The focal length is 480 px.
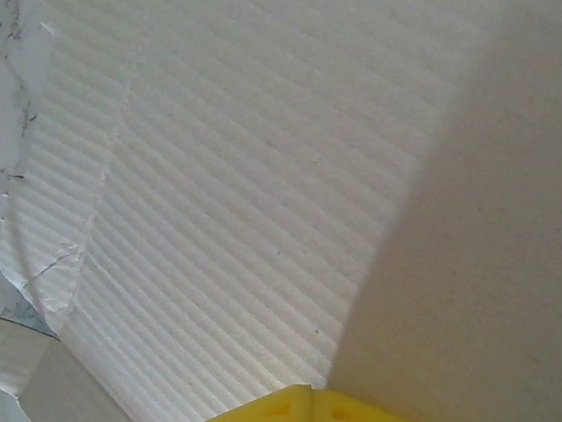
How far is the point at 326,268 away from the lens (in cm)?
8.9

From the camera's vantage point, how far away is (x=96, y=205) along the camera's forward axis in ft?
0.410

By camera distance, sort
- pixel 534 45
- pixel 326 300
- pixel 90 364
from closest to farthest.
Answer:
pixel 534 45 < pixel 326 300 < pixel 90 364

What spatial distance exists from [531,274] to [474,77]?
3.1 cm

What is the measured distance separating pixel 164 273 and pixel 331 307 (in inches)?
1.76

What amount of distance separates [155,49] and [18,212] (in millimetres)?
74

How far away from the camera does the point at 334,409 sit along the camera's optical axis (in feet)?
0.261

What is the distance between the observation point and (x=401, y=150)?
7.8 cm

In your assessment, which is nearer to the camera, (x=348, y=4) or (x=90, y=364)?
(x=348, y=4)

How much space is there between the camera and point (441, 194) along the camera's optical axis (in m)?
0.076

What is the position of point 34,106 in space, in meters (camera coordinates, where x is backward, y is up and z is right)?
(-0.133, 0.028, -0.067)

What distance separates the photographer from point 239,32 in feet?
0.305

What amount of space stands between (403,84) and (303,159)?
23 mm

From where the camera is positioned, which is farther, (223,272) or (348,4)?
(223,272)

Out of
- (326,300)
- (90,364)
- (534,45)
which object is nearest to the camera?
(534,45)

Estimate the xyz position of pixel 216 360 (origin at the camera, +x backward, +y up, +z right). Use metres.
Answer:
(-0.109, -0.034, -0.015)

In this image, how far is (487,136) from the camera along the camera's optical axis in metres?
0.071

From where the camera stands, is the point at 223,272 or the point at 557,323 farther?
the point at 223,272

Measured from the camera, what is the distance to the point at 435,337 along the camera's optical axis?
0.260ft

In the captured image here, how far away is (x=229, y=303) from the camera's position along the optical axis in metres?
0.104

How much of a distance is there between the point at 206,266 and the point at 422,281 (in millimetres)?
49

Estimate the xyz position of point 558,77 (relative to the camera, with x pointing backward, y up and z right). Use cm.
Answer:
(-6.5, 1.9, 3.9)

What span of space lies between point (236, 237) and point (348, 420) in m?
0.043
